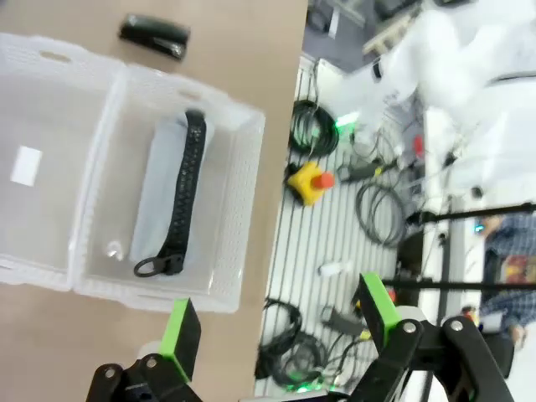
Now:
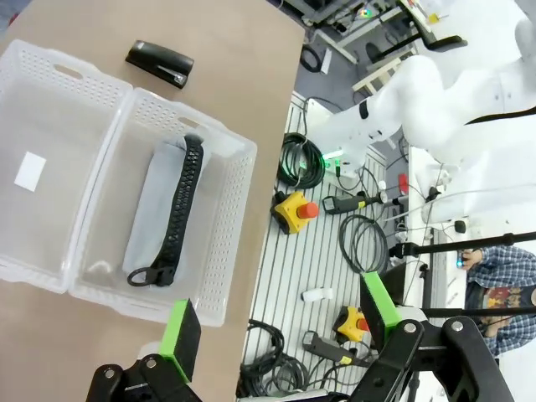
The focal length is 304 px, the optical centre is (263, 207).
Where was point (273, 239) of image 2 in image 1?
[288, 212]
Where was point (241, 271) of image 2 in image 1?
[255, 250]
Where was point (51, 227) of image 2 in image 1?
[52, 221]
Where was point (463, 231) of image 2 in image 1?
[480, 197]
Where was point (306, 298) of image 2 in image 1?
[324, 272]
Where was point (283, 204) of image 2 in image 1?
[296, 176]
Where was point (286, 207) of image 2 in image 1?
[300, 179]
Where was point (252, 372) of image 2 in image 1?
[270, 352]
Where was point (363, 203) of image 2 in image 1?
[379, 170]
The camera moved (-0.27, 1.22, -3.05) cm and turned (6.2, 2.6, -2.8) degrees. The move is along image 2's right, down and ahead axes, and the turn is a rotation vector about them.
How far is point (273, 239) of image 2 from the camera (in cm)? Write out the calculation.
In image 1: (288, 212)
Lens distortion: small
Without the rotation = (288, 212) rotated by (-6.2, -2.6, 2.8) degrees = (273, 246)
Shift in y = 246 − 239 = 7 px, too small to triangulate
Depth by eye ≈ 70.4 cm
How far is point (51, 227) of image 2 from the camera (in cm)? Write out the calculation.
In image 1: (52, 221)
Lens distortion: too large to triangulate
Depth by eye ≈ 34.4 cm
